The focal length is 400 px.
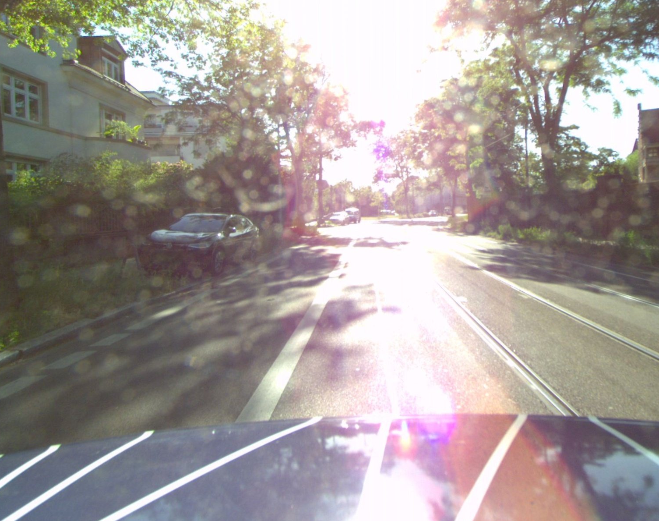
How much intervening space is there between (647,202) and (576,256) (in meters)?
4.44

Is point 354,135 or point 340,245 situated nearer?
point 340,245

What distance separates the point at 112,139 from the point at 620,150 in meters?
79.0

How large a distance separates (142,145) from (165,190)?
8.72ft

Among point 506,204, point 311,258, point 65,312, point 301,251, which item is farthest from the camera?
point 506,204

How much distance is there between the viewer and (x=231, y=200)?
92.7 ft

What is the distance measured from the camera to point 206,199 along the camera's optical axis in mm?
28770

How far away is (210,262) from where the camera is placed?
1053 cm

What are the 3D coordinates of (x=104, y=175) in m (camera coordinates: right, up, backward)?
(-9.85, 3.93, -19.36)

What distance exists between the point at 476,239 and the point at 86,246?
17.3 metres

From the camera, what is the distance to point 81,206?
41.3ft

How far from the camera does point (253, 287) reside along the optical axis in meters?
9.84

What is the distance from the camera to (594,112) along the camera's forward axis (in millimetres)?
16312

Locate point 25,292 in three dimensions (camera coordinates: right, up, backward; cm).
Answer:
(-448, -42, -690)

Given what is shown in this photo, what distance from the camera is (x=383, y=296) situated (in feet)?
25.7

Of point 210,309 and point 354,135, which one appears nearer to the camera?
point 210,309

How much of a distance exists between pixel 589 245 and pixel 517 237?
5.94 meters

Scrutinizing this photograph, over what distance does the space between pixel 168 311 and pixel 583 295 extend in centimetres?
792

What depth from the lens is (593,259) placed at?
11.0 metres

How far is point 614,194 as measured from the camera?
15135 mm

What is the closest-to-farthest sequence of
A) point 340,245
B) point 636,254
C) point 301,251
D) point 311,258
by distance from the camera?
point 636,254
point 311,258
point 301,251
point 340,245

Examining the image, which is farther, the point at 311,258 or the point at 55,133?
the point at 55,133

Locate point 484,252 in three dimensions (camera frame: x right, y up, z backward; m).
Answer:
(6.05, 0.29, -14.64)
